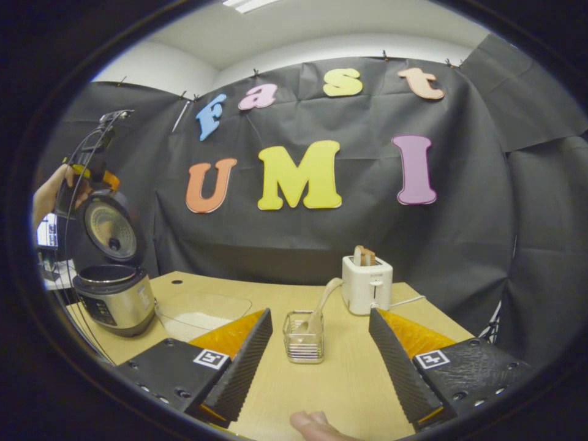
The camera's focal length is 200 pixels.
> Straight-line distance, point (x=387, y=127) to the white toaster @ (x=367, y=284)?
Somewhere around 66.9 centimeters.
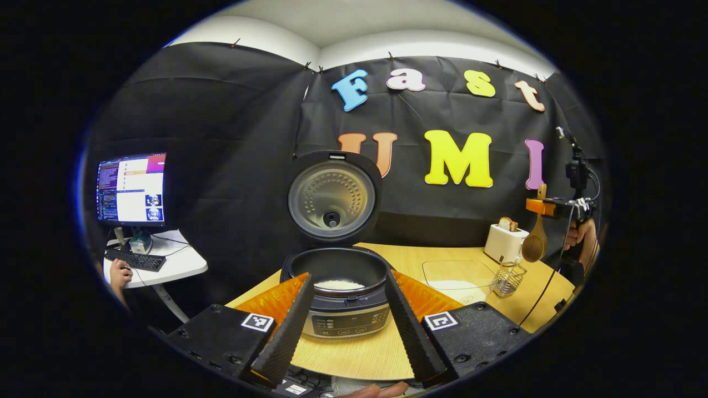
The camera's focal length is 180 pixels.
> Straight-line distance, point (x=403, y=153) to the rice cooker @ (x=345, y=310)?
Somewhere around 77.8 centimeters.
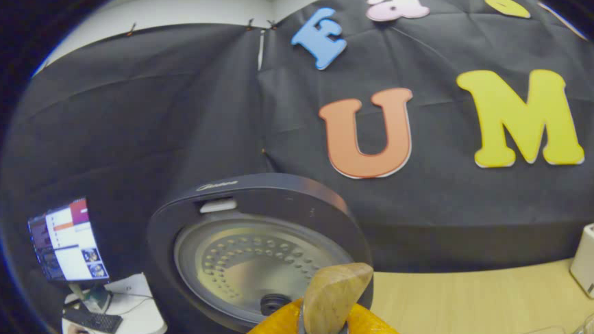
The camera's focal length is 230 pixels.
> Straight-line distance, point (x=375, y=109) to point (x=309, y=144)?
Somewhere around 27.5 centimeters.
